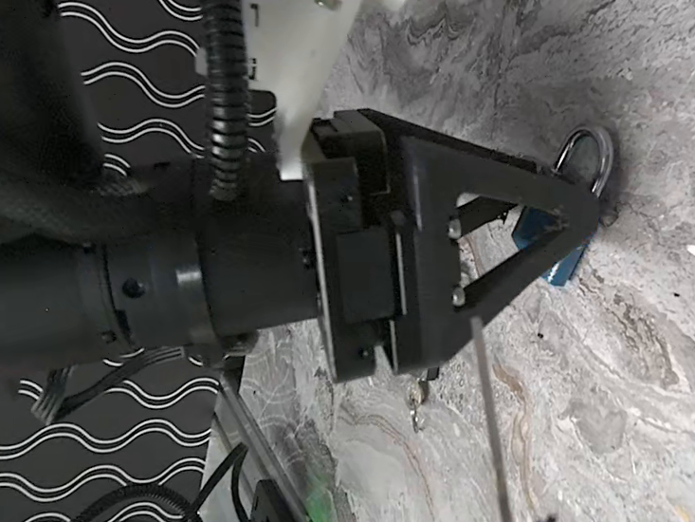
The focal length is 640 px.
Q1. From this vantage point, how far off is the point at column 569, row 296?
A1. 0.257 meters

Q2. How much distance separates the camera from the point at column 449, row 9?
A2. 0.379 meters

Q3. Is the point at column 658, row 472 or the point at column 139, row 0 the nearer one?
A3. the point at column 658, row 472

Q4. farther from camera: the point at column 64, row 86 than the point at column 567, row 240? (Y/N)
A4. N

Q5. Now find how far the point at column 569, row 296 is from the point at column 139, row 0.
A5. 0.554 meters

